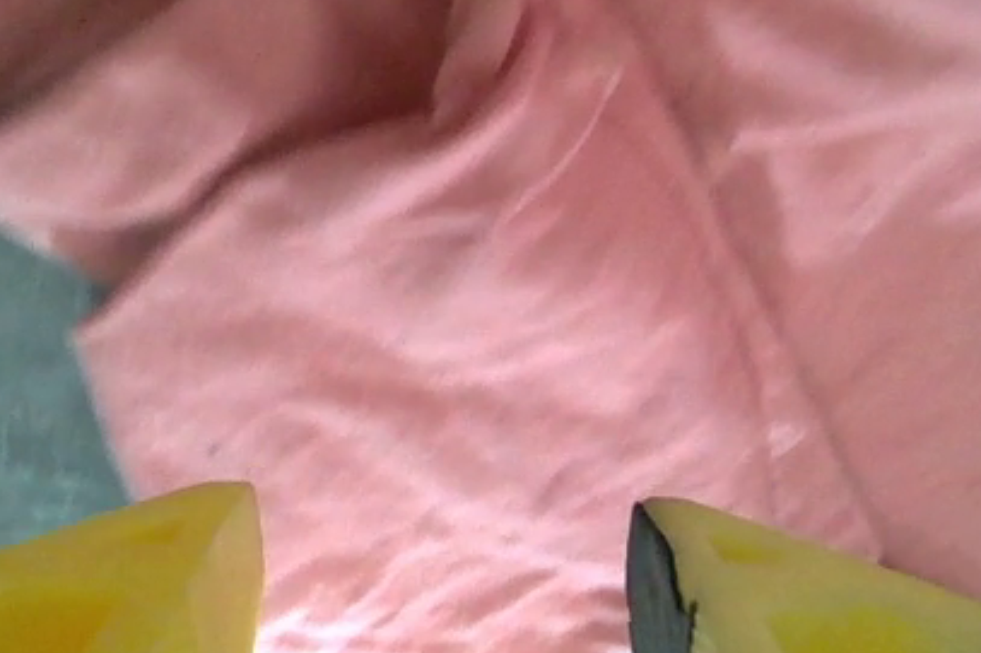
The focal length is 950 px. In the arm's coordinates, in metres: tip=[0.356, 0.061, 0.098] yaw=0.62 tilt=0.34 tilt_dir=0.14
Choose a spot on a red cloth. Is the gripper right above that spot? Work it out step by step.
Red cloth: at (637, 102)
Going straight down, the gripper lands at: (318, 206)
Offset right in the picture ≈ 0.055 m
Offset up in the picture ≈ 0.005 m
Picture right, in the arm's axes = (cos(yaw), sin(yaw)) = (cos(0.62), sin(0.62)) = (0.814, 0.581)
Picture up, in the arm's axes = (-sin(yaw), cos(yaw)) = (-0.581, 0.814)
Move = offset right × picture right + offset up × picture up = 0.055 × (0.814, 0.581) + 0.005 × (-0.581, 0.814) = (0.042, 0.036) m
Goal = tip + move = (0.356, 0.061) + (0.042, 0.036) = (0.398, 0.097) m
Distance to move = √(0.042² + 0.036²) = 0.055 m
Lined up (within 0.02 m)? 0.055 ≥ 0.02, so no
